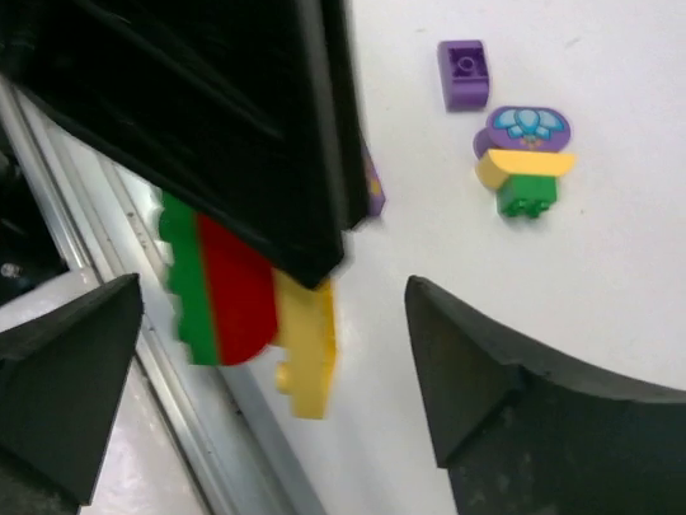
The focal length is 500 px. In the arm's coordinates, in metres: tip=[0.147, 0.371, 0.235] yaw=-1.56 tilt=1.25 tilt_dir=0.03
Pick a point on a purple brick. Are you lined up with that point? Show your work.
Purple brick: pixel (460, 74)
Spot straight below the gripper: (271, 288)
Offset right in the picture ≈ 0.130 m
Offset up in the picture ≈ 0.228 m
Picture right, in the arm's axes = (cos(yaw), sin(yaw)) = (cos(-1.56), sin(-1.56)) = (0.011, -1.000)
Picture up, in the arm's axes = (-sin(yaw), cos(yaw)) = (1.000, 0.011)
Move = offset right × picture right + offset up × picture up = 0.130 × (0.011, -1.000) + 0.228 × (1.000, 0.011) = (0.229, -0.127) m
Target = tip + move = (0.147, 0.371) + (0.229, -0.127) = (0.376, 0.244) m
Distance to move = √(0.229² + (-0.127)²) = 0.262 m
Lined up (within 0.02 m)? 0.262 ≥ 0.02, so no
